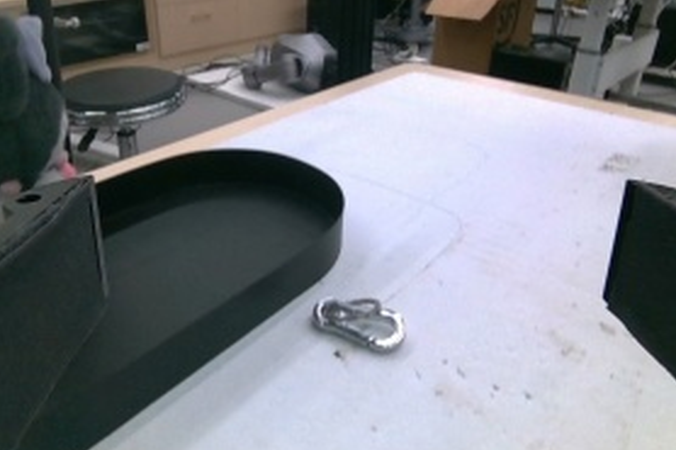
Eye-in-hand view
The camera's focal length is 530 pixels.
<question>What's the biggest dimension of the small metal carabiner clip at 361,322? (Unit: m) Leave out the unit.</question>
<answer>0.048</answer>
